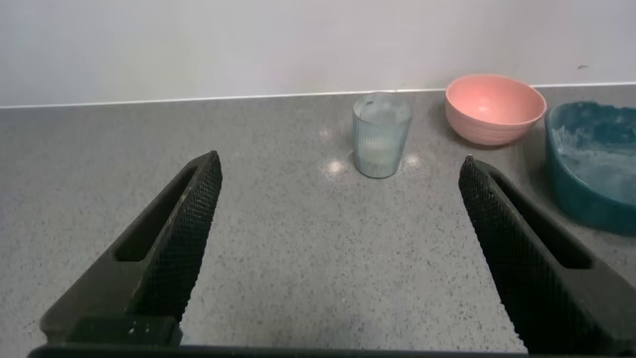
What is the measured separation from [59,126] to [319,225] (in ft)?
1.982

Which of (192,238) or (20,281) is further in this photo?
(20,281)

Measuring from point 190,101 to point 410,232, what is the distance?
0.536 meters

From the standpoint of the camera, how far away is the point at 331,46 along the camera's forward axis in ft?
2.023

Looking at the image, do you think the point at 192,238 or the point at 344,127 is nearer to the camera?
the point at 192,238

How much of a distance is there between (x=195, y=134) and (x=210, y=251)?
0.274 metres

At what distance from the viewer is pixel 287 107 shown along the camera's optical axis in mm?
655

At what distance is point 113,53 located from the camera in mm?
642

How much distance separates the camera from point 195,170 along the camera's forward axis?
10.4 centimetres

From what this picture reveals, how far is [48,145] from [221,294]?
1.667 ft

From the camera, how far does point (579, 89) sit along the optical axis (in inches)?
24.54

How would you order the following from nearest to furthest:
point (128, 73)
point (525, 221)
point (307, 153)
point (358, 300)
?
point (525, 221)
point (358, 300)
point (307, 153)
point (128, 73)

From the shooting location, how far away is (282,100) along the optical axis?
0.675 meters

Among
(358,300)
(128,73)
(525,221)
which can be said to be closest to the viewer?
(525,221)

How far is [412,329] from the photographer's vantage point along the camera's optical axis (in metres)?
0.341

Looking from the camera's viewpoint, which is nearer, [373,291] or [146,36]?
[373,291]

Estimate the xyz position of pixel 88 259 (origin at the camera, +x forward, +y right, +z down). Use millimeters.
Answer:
(428, -300, 109)

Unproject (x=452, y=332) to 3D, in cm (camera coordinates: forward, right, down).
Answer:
(33.6, 14.9, 16.3)

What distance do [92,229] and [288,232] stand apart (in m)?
0.289

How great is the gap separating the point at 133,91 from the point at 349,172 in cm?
51.8

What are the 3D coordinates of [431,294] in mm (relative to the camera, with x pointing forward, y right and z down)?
(366, 137, 134)

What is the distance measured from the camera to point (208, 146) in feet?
1.912

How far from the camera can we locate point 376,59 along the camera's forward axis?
2.071 feet
